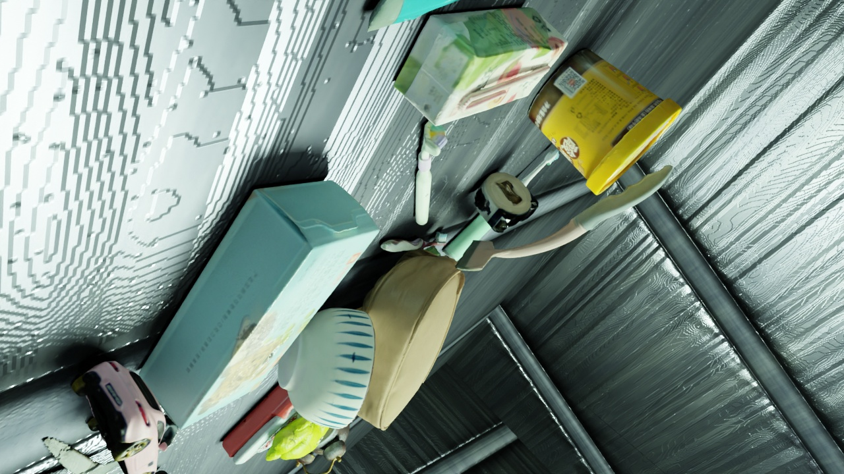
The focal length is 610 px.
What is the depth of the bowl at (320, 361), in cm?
58.6
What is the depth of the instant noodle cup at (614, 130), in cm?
63.2
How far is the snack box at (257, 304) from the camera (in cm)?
38.8
